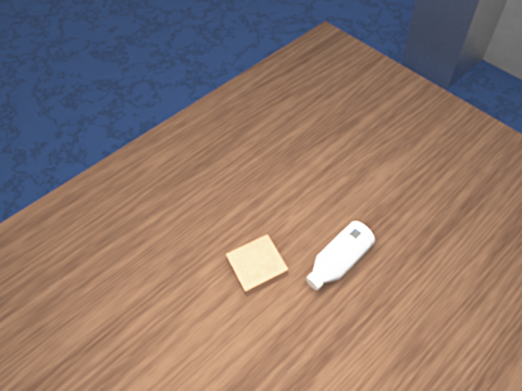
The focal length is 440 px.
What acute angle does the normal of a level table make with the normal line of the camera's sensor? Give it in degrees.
About 35 deg
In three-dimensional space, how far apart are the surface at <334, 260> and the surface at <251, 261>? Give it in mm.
About 156 millimetres
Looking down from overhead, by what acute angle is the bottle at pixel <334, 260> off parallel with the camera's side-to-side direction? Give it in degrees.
About 44 deg
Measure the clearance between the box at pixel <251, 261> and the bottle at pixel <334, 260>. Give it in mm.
About 38 millimetres
